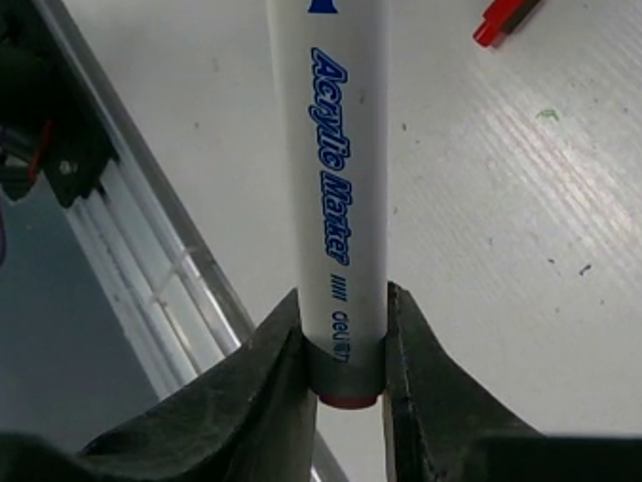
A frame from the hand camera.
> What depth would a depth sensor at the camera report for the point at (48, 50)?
0.573 m
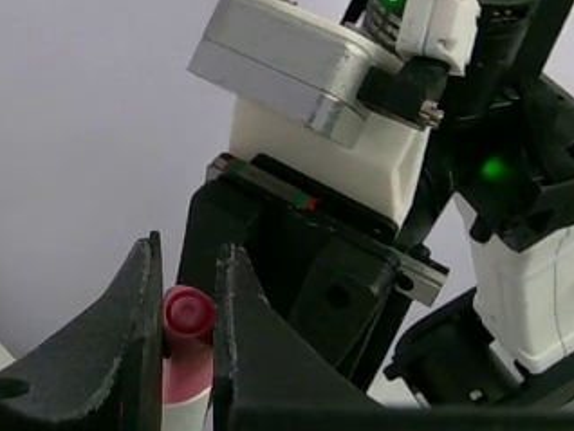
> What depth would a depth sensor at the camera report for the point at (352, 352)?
0.224 m
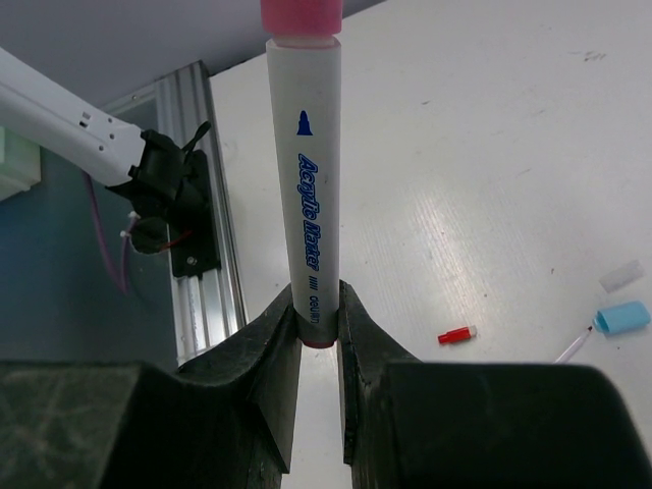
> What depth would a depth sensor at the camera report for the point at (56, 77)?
0.665 m
